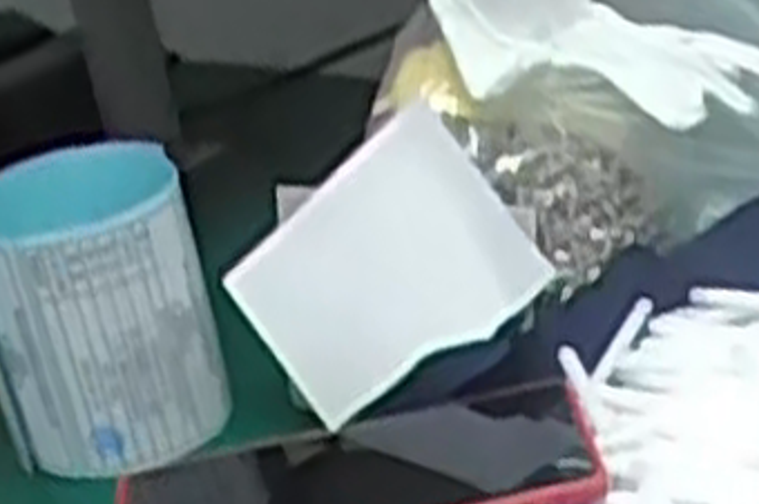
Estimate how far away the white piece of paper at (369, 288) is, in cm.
64.4
